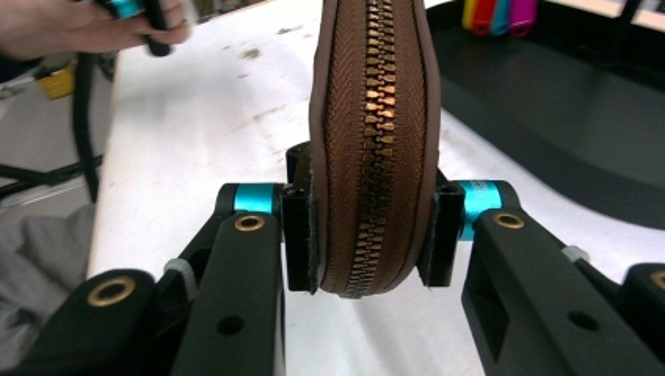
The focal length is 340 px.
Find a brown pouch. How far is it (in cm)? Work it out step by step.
Pixel: (375, 105)
Edge pixels: (312, 148), (436, 148)
Apparent size = 436 - 312 = 124 px
True size ≈ 2.9 cm
Depth = focal length × true size / apparent size = 340 × 2.9 / 124 = 8.0 cm
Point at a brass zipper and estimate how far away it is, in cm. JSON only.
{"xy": [380, 54], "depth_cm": 7.7}
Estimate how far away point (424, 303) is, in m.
0.170
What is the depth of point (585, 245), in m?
0.177
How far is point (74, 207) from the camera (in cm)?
129.2
